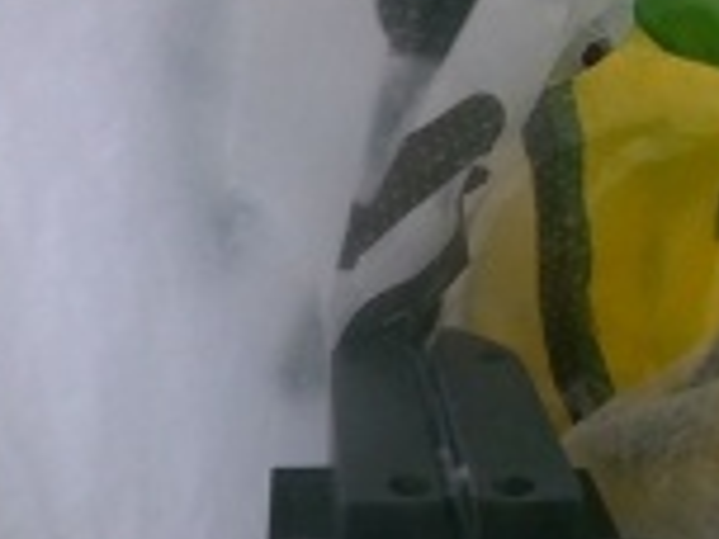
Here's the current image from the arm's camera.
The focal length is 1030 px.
When point (480, 390) and point (376, 267) are compared by camera distance, the farther is point (376, 267).
The z-distance from the camera to point (357, 319) is 119 mm.
Judging by eye, point (645, 323) is 105 mm from the camera.
The scene depth at point (598, 120) is 110 mm.
The z-distance from the camera to point (503, 281) is 113 mm.
The straight-line distance between point (598, 120) and point (357, 319) is 34 mm.
Point (480, 390) lies at a distance from point (645, 323) of about 22 mm.
